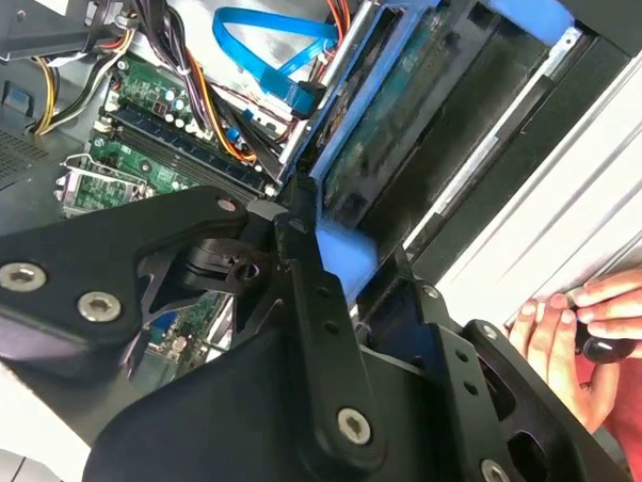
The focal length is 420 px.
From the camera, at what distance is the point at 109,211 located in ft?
0.29

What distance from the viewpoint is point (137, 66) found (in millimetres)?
332

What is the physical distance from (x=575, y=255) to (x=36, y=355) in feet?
1.51

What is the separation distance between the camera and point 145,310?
9.6cm

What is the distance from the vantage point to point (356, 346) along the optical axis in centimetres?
8.2

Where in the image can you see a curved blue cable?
(261, 36)

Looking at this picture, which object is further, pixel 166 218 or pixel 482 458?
pixel 166 218

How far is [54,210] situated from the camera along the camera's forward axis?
0.38 meters

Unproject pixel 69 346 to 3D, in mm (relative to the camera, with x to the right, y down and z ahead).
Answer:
(-37, 15, 61)

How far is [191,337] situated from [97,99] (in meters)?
0.25

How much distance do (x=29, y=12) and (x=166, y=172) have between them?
17.1cm

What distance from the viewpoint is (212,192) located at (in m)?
0.11

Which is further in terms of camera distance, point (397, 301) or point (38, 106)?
point (38, 106)

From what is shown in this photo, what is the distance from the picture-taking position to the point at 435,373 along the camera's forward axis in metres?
0.09

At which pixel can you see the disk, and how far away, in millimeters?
(340,250), 128 millimeters

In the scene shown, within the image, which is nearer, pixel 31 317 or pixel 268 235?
pixel 31 317

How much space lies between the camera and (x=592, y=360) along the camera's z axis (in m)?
0.42

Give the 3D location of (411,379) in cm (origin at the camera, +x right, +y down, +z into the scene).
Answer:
(1.9, 3.0, 9.2)

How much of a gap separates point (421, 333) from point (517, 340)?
1.284ft
